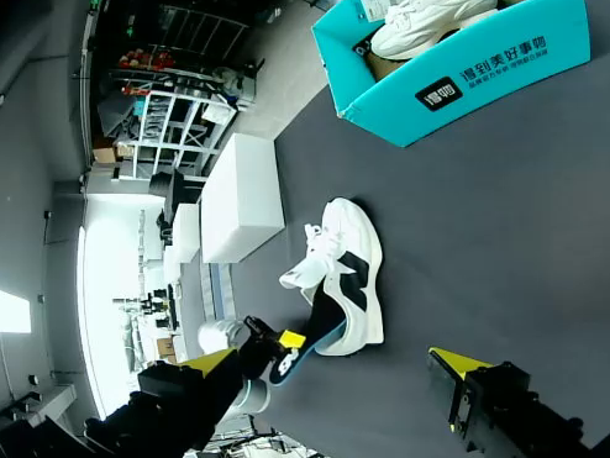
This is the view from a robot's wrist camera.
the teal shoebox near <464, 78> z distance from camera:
9.9 in
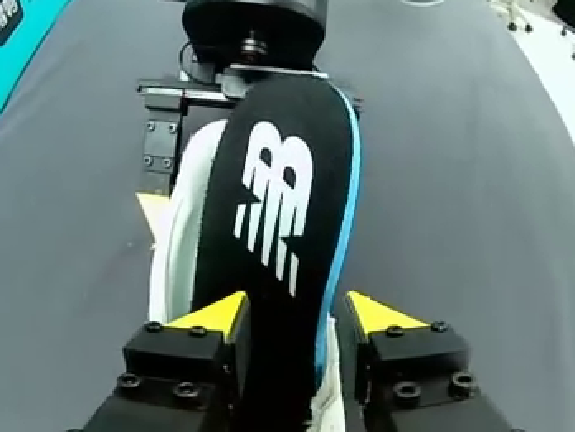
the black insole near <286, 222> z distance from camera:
4.1 in
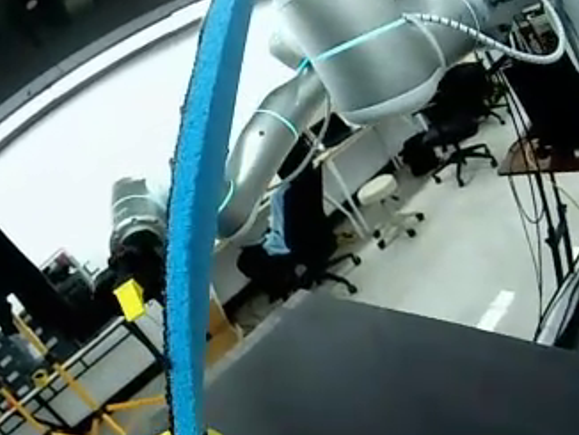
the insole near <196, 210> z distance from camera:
2.8 in
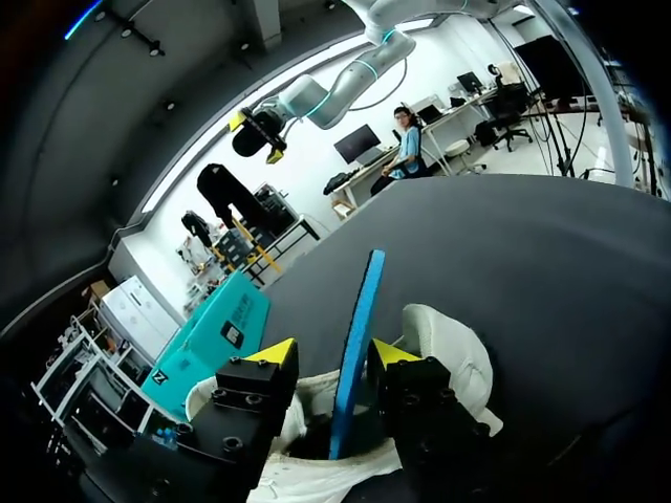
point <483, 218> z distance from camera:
11.9 in
